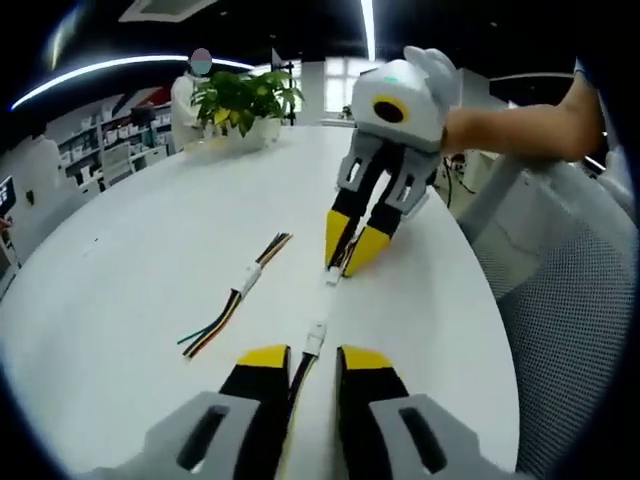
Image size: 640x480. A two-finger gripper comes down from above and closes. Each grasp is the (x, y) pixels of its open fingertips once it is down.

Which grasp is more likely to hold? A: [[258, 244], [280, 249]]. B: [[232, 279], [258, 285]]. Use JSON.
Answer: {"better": "B", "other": "slips"}

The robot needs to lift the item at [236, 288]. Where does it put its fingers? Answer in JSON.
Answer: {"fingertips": [[236, 271], [268, 279]]}

